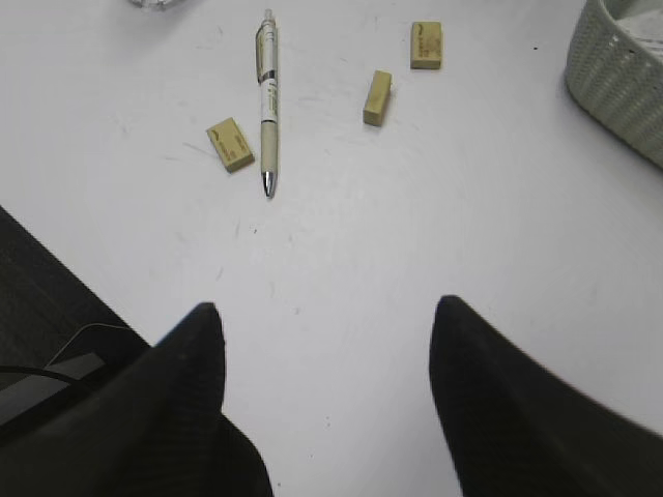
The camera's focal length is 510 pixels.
**Question:** Want the yellow eraser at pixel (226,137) closer to the image centre? Push it from which side, right or left?
**Answer:** left

**Question:** For the yellow eraser to be deleted by the crop, which half of the frame should be trimmed off, right or left?
**Answer:** left

**Question:** Which way should the gripper drift, right or left, to steer clear of the basket at pixel (613,72)?
**Answer:** left

